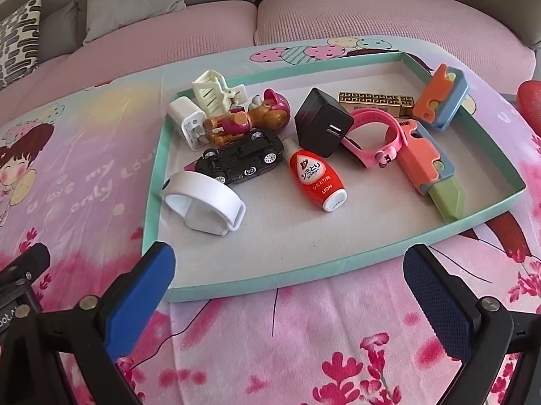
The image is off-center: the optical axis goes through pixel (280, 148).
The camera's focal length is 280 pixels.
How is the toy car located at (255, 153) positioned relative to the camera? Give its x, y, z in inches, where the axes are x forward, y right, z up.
(8.8, -1.0, 0.3)
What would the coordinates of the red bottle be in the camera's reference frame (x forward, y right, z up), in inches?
(8.0, 0.8, -0.4)
